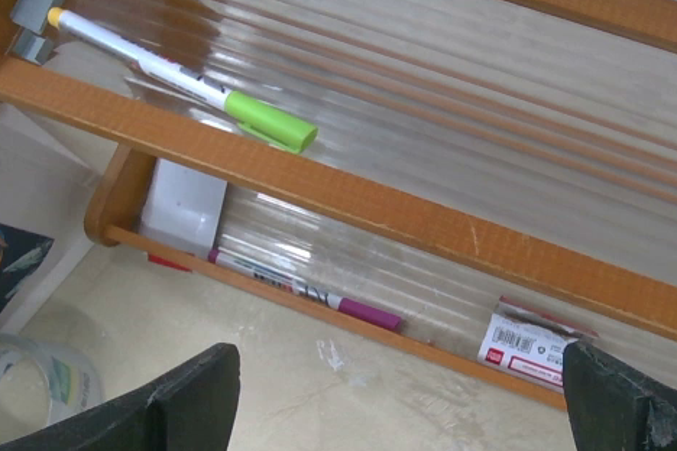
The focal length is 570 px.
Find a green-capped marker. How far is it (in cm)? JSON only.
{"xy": [261, 119], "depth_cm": 24.6}
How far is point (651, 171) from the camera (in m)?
0.40
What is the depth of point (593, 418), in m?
0.12
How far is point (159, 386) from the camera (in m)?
0.11
